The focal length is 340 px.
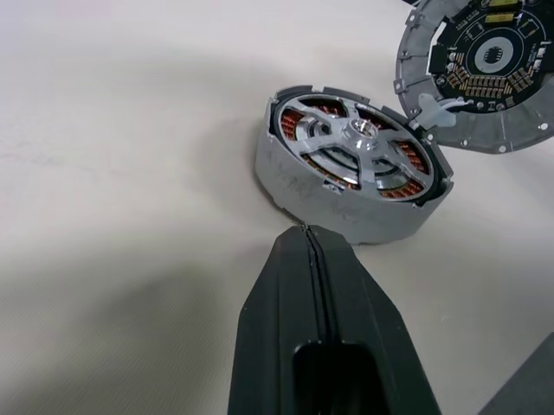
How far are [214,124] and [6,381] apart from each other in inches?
5.35

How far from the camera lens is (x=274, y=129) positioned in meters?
0.14

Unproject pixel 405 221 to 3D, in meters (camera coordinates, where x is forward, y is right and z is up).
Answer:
(0.142, 0.053, -0.006)

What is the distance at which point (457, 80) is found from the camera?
0.16m

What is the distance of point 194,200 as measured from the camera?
0.451 feet

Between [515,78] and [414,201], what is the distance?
0.227ft

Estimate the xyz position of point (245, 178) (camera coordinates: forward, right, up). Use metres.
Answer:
(0.157, -0.015, 0.013)

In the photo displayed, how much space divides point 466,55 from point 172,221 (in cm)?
14.7

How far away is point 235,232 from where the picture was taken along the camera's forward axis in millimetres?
132

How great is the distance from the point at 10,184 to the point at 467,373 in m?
0.17

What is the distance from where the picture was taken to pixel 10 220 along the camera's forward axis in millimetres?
108

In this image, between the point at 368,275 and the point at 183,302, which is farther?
the point at 183,302

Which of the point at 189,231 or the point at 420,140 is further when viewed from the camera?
the point at 420,140

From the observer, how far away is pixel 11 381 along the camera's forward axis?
79 millimetres

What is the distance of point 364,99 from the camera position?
182 millimetres

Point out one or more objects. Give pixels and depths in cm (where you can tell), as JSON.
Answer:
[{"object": "circuit ring", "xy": [485, 61]}, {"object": "spoked rotor", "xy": [357, 143], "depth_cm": 15.2}]

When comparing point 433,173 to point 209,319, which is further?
point 433,173

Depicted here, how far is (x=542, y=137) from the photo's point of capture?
14.4cm
